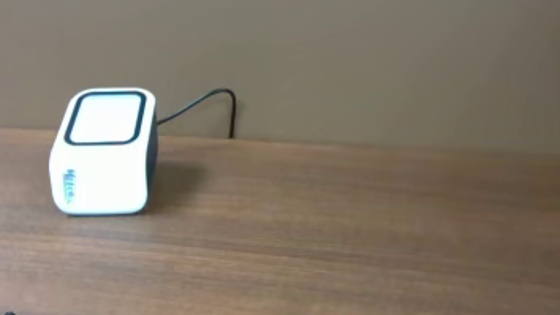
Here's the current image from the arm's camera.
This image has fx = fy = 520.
So is the spot at pixel [317, 214] further from the camera than 100 centimeters, would you say? Answer yes or no.
Answer: no
Which has the larger depth value, the spot at pixel [195, 133] or the spot at pixel [18, 181]? Use a full sentence.
Answer: Ranking the spot at pixel [195, 133] and the spot at pixel [18, 181] by depth, the farther comes out as the spot at pixel [195, 133].
How far does the spot at pixel [195, 133] sit from the spot at pixel [317, 214]? A rough figure will do. Use a full sentence.
Answer: The spot at pixel [195, 133] lies at a distance from the spot at pixel [317, 214] of about 24 centimeters.
Find the distance between the spot at pixel [559, 266] and the camera. A rough figure will do. Use a full sentence.
Answer: Along the camera's viewing axis, the spot at pixel [559, 266] is 42 centimeters out.
